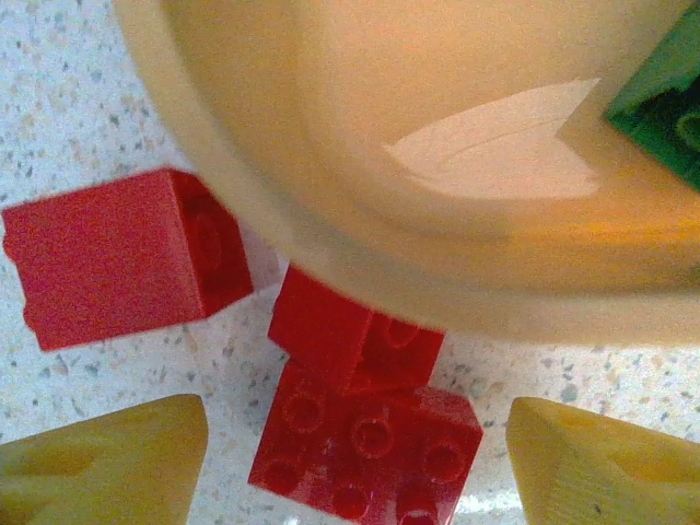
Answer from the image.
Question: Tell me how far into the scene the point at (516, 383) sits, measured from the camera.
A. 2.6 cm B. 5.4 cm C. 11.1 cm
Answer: C

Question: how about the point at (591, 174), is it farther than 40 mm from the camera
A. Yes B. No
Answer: A

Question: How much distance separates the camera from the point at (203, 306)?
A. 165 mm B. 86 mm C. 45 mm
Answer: B

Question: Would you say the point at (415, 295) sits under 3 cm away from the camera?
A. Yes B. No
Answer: B

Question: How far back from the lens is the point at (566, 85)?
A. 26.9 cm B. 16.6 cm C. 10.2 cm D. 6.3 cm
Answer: C

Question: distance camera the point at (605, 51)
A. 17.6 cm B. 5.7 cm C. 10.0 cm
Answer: C

